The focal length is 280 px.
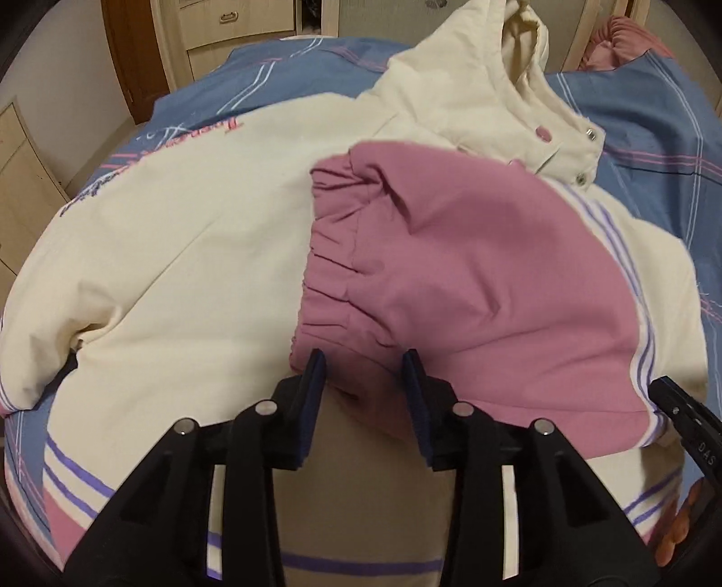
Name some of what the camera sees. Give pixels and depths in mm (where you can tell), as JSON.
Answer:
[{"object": "blue plaid bedspread", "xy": [253, 76], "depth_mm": 298}, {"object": "pink pillow", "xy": [622, 40]}]

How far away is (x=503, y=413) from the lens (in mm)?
103

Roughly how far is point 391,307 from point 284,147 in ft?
0.40

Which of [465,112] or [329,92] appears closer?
[465,112]

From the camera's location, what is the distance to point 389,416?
0.343 ft

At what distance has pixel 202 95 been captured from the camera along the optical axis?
0.28m

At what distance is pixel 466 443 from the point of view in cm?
6.2

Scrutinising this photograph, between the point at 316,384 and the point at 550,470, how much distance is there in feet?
0.26

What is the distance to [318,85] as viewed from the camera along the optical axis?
0.27m

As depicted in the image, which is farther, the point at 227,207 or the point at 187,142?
the point at 187,142

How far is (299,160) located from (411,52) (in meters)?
0.16

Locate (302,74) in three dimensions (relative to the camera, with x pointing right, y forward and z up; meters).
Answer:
(-0.079, 0.289, 0.289)

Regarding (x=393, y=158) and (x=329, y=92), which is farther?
(x=329, y=92)

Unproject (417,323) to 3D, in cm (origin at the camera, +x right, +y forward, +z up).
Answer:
(2.3, 11.4, -1.5)

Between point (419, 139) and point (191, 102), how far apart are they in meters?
0.34

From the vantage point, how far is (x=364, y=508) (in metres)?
0.09

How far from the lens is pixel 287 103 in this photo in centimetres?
17.2

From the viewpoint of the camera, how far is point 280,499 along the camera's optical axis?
3.36 inches
